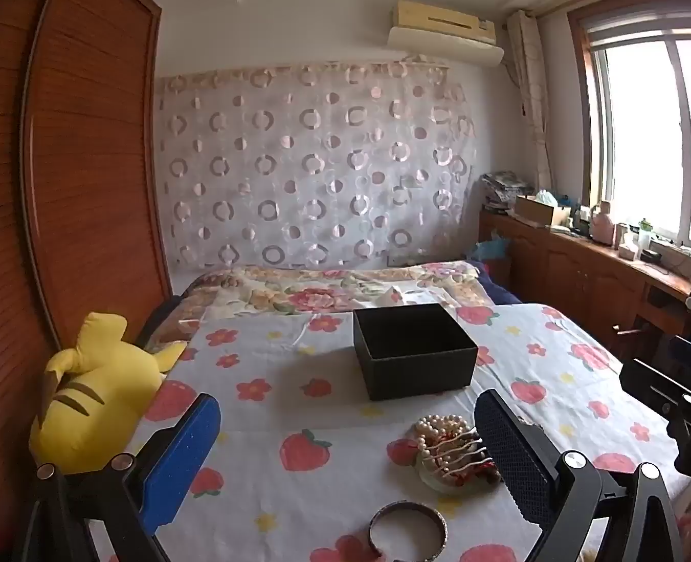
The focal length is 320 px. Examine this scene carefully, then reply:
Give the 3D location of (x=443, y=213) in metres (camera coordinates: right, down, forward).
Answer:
(0.733, -0.515, 2.264)

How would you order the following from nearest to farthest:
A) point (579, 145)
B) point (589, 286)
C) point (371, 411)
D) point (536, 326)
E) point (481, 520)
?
point (481, 520)
point (371, 411)
point (536, 326)
point (589, 286)
point (579, 145)

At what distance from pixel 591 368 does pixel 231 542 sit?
0.50m

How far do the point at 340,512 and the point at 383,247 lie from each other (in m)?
2.19

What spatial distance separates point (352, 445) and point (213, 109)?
2284 mm

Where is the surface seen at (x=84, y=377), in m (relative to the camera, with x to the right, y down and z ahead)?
(-0.541, 0.186, 0.459)

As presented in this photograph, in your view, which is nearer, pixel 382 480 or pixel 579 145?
pixel 382 480

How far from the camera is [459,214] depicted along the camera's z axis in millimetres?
2281

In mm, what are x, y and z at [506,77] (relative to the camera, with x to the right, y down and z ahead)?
(1313, -1717, 1953)

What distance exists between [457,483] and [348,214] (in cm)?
211.2

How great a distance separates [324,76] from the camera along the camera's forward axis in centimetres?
186.4

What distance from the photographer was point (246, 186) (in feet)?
6.77

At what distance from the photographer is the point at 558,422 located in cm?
27.1

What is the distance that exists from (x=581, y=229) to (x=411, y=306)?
1829 millimetres

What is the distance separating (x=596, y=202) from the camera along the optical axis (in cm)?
156.7

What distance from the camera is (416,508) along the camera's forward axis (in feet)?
0.66

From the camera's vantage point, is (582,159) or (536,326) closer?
(536,326)

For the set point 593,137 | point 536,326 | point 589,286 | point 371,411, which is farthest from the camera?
point 593,137

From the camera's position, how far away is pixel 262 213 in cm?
213.8

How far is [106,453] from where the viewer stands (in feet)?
1.23

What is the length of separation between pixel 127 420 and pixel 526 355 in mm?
728

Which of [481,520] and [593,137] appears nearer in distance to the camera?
[481,520]

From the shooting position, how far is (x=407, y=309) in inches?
17.26
